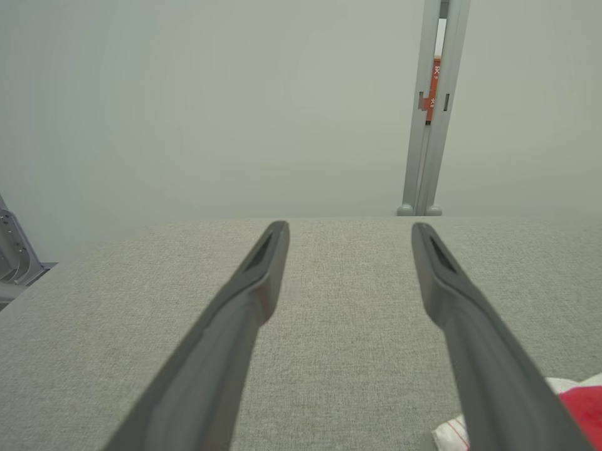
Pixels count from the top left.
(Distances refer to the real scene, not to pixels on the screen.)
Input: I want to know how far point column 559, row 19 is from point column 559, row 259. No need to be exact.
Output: 50 cm
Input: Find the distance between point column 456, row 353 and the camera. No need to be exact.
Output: 7 cm
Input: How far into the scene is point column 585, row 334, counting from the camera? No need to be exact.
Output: 22 cm
